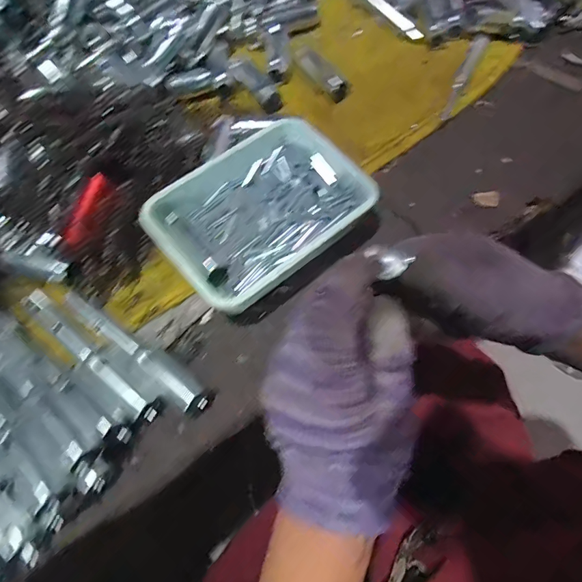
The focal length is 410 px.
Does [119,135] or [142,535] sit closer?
[119,135]

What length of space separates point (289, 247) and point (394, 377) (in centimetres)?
20.0

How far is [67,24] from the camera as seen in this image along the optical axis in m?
0.405

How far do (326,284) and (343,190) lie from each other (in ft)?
0.664

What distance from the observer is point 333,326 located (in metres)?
0.174

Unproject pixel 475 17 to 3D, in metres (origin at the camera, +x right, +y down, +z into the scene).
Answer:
(0.213, -0.317, 0.472)

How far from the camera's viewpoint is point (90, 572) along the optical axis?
44.8 cm

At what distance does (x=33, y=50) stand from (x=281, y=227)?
0.980 ft

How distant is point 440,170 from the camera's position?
19.58 inches

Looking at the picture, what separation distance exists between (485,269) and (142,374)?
0.816 ft

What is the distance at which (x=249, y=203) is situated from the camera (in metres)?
0.380

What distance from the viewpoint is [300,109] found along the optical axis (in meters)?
0.449

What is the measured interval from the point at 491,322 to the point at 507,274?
34 millimetres

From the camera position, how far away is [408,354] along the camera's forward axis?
7.57 inches

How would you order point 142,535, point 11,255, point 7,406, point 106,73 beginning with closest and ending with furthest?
point 7,406 < point 11,255 < point 106,73 < point 142,535

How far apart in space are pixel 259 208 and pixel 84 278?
0.163m

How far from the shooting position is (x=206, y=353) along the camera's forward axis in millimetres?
333

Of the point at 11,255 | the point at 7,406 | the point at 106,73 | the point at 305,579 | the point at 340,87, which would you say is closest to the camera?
the point at 305,579

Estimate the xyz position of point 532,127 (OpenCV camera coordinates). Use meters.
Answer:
(0.279, -0.189, 0.470)

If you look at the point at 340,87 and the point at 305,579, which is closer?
the point at 305,579

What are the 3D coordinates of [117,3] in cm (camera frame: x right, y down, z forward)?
(-17.8, -29.4, 41.6)

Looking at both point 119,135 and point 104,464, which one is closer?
point 104,464

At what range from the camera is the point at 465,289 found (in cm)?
23.2
